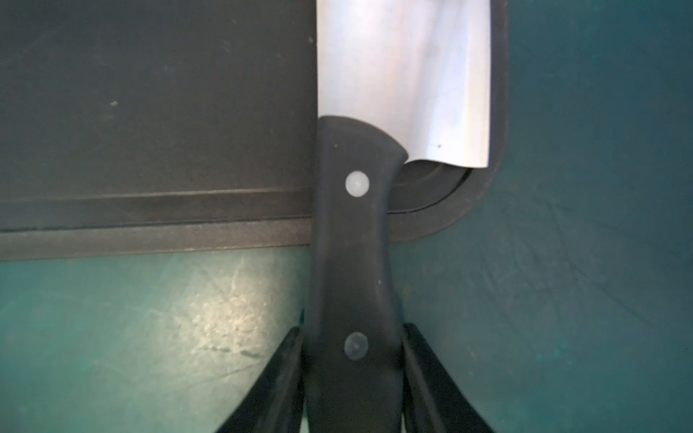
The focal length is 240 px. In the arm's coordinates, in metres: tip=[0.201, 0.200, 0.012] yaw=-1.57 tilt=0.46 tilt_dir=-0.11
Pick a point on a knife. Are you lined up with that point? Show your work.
Knife: at (405, 53)
Where the gripper would land: (346, 347)
Offset right in the picture ≈ 0.020 m
Offset up in the picture ≈ 0.105 m
Picture right, in the arm's axes = (cos(yaw), sin(yaw)) = (cos(-1.57), sin(-1.57)) = (0.001, -1.000)
Picture up, in the arm's axes = (-sin(yaw), cos(yaw)) = (1.000, 0.001)
Move = offset right × picture right + offset up × picture up = 0.020 × (0.001, -1.000) + 0.105 × (1.000, 0.001) = (0.105, -0.020) m
Target = tip + move = (0.201, 0.200) + (0.105, -0.020) = (0.306, 0.180) m
Length of the move = √(0.105² + (-0.020)²) = 0.107 m
Lined up (within 0.02 m)? 0.107 ≥ 0.02, so no
